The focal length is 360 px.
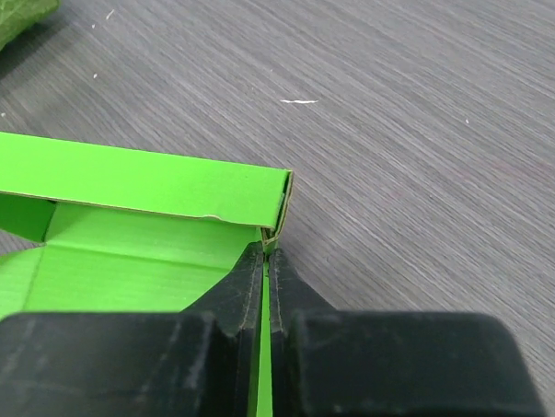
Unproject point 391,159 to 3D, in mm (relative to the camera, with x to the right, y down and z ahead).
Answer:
(72, -31, 230)

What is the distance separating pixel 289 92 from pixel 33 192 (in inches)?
7.31

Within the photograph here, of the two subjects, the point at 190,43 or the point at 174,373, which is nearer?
the point at 174,373

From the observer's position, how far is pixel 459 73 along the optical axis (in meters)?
0.25

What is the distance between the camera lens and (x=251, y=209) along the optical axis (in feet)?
0.37

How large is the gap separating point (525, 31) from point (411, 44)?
0.08 m

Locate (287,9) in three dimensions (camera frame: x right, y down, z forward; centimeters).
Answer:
(0.8, -16.0, 29.0)

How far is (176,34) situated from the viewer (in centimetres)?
28.6

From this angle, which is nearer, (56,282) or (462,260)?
(56,282)

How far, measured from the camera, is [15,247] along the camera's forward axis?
8.67 inches

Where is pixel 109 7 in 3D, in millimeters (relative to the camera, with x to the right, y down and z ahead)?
(-144, -171, 303)

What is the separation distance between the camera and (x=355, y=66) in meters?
0.26

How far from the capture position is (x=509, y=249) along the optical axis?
0.20 metres

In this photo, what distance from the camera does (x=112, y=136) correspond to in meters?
0.25

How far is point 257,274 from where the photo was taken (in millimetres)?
111

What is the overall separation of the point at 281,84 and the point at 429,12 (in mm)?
133

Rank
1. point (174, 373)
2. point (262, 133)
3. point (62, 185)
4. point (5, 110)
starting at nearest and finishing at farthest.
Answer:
point (174, 373) < point (62, 185) < point (262, 133) < point (5, 110)

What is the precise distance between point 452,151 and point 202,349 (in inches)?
9.06

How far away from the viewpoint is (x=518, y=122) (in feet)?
0.77

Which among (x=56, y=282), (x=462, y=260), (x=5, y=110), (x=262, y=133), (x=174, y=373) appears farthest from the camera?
(x=5, y=110)

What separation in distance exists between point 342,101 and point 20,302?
0.22 metres

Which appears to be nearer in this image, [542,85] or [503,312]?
[503,312]

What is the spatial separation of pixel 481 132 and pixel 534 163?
3.6cm
